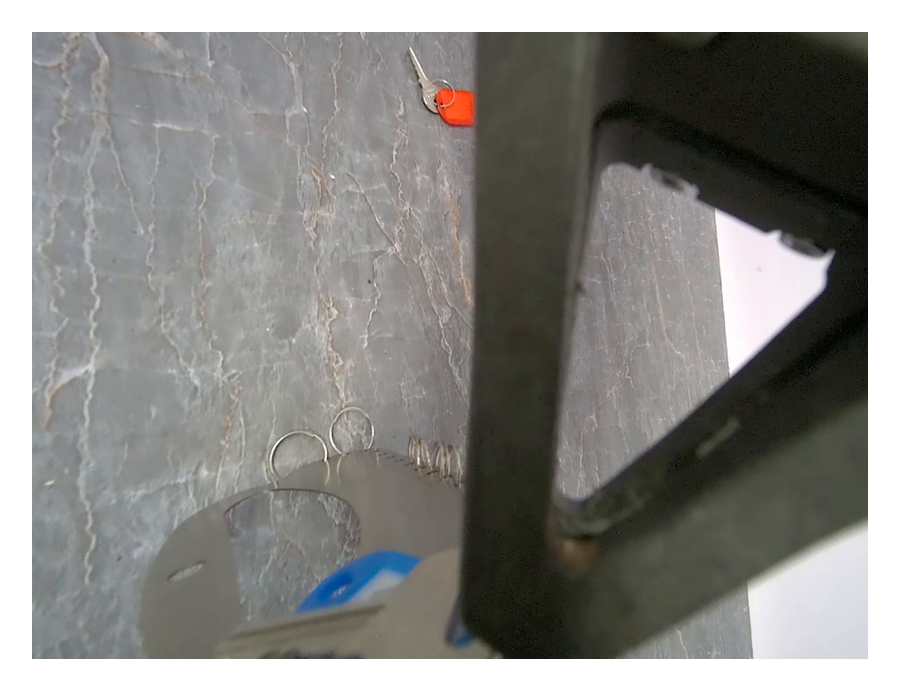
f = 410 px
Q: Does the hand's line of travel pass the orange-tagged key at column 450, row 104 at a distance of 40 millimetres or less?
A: No
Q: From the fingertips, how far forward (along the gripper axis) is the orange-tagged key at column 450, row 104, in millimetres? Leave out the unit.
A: 257
